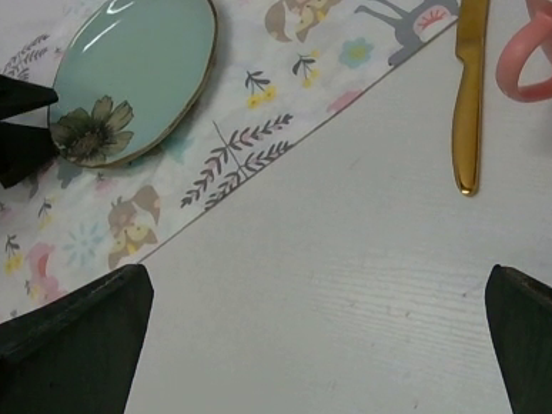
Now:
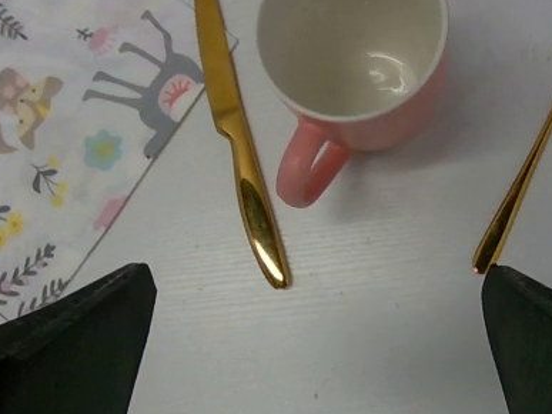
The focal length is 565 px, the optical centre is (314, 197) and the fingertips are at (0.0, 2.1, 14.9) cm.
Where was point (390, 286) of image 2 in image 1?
out of view
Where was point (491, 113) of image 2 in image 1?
out of view
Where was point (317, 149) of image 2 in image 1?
[544, 38]
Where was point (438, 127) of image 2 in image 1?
out of view
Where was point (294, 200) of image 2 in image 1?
[508, 86]
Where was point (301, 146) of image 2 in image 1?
[529, 34]
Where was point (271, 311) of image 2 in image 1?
[450, 214]
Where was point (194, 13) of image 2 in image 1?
out of view
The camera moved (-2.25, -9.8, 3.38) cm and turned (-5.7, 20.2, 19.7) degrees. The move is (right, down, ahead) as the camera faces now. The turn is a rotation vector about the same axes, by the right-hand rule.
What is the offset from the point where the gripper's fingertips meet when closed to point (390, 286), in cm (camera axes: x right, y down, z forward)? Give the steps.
Match in image 1: out of view, so can't triangulate
Estimated depth ≈ 30.9 cm
Right of the camera = (x − centre x) × depth / focal length = (390 − 314) × 30.9 / 565 = 4.2 cm
Down from the camera = (y − centre y) × depth / focal length = (286 − 197) × 30.9 / 565 = 4.9 cm
Offset = (right, down, depth) − fingertips = (4.2, 4.9, 30.9) − (0.0, 2.1, 14.9) = (4.2, 2.8, 16.0) cm
Between the fingers? no
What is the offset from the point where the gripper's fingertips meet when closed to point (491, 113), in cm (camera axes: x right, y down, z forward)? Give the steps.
Match in image 1: out of view, so can't triangulate
Estimated depth ≈ 31.1 cm
Right of the camera = (x − centre x) × depth / focal length = (491 − 314) × 31.1 / 565 = 9.7 cm
Down from the camera = (y − centre y) × depth / focal length = (113 − 197) × 31.1 / 565 = -4.6 cm
Offset = (right, down, depth) − fingertips = (9.7, -4.6, 31.1) − (0.0, 2.1, 14.9) = (9.7, -6.7, 16.2) cm
Between the fingers? no
